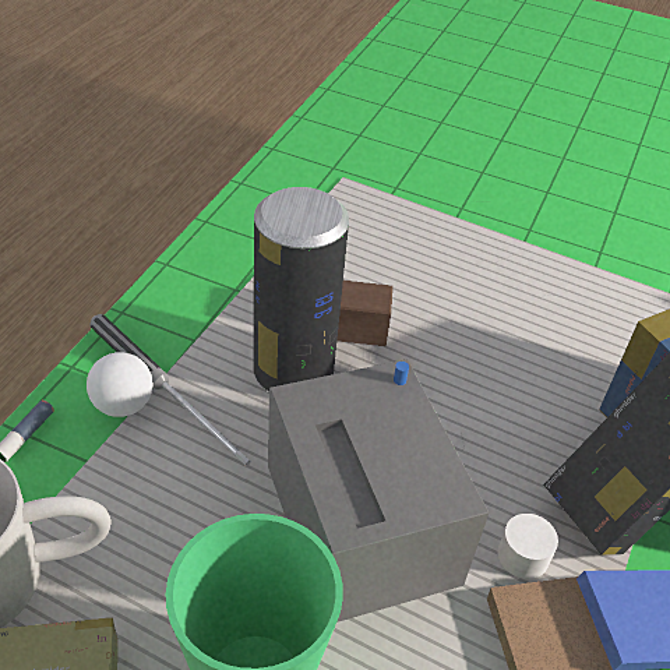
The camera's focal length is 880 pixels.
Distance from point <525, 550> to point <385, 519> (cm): 9.8
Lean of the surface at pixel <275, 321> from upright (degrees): 0
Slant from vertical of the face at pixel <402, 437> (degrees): 90
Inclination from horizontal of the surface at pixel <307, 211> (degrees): 0
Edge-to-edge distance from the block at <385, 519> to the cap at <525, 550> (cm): 2.6
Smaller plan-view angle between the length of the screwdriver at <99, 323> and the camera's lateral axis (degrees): 46
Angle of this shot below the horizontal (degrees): 45
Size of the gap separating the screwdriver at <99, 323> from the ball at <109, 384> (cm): 0.4
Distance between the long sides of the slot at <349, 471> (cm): 1.5
